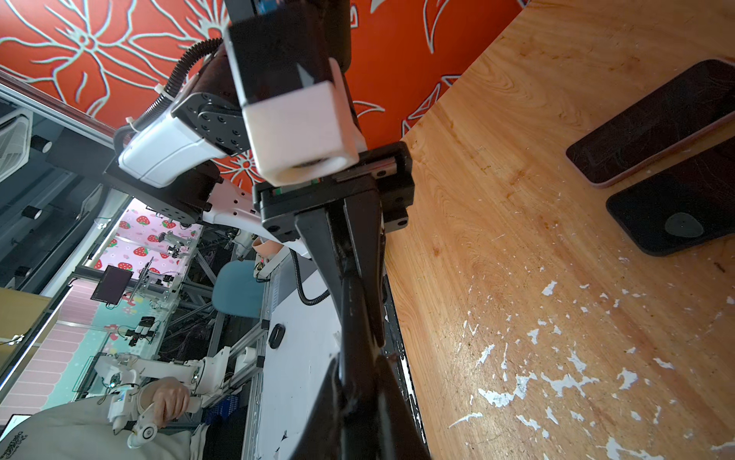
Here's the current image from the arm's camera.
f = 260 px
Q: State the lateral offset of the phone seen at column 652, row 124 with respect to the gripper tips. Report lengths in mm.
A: right 337 mm
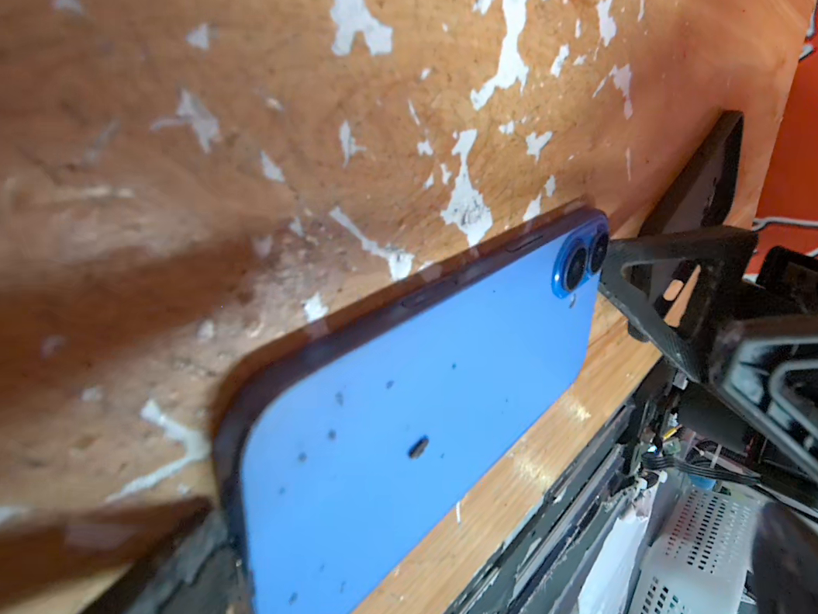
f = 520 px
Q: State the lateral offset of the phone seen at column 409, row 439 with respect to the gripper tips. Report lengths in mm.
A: left 16 mm
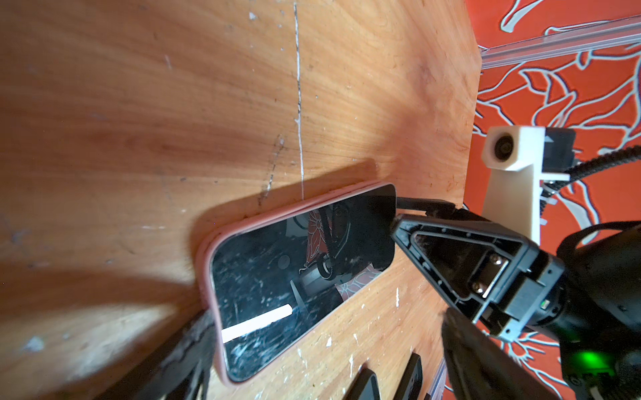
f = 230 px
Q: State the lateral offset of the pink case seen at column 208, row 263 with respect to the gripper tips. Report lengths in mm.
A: left 48 mm
